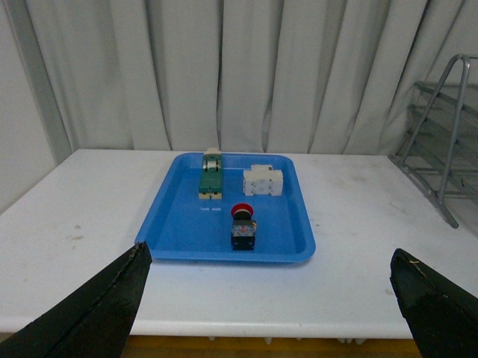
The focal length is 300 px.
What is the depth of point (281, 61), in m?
0.621
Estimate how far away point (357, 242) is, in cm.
49.0
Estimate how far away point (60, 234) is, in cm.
49.5
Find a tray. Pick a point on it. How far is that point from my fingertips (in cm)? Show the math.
Where the fingertips would meet: at (264, 246), depth: about 10.2 cm
Tray: at (184, 227), depth: about 51.7 cm
Ahead = object depth - fingertip depth = 51.7 - 10.2 = 41.5 cm
Right of the fingertips: about -10.2 cm
Down from the fingertips: about 5.4 cm
Distance = sqrt(ahead^2 + right^2 + down^2) = sqrt(41.5^2 + (-10.2)^2 + 5.4^2) = 43.1 cm
